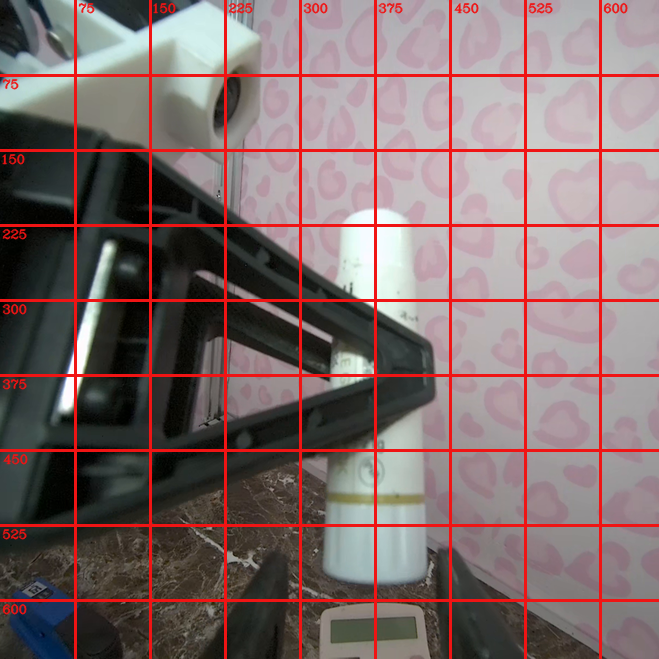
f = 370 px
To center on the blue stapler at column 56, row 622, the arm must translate left.
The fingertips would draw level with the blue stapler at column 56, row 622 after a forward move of 13.4 centimeters.
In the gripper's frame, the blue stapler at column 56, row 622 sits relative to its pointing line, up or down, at 29.5 centimeters down.
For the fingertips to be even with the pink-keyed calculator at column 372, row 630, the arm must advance 15.9 centimeters.
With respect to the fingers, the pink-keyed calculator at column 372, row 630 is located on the right.
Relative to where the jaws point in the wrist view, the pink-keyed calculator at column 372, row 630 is 36.3 centimeters down.
